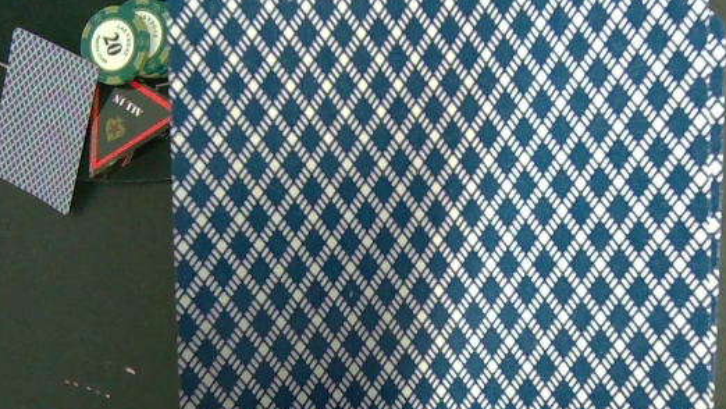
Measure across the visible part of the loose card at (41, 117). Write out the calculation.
Real size ≈ 8.2 cm
Opposite edges: (26, 191), (57, 46)
Size in the image = √((57 - 26)² + (191 - 46)²) = 148 px
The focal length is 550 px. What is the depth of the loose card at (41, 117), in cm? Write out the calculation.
Distance = focal length · real size / size in the image = 550 · 8.2 / 148 = 30.5 cm
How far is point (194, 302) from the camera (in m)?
0.07
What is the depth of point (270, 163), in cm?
6.7
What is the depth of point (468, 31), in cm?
6.6
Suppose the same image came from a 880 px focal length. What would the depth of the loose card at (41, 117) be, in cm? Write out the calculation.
Distance = focal length · real size / size in the image = 880 · 8.2 / 148 = 48.8 cm
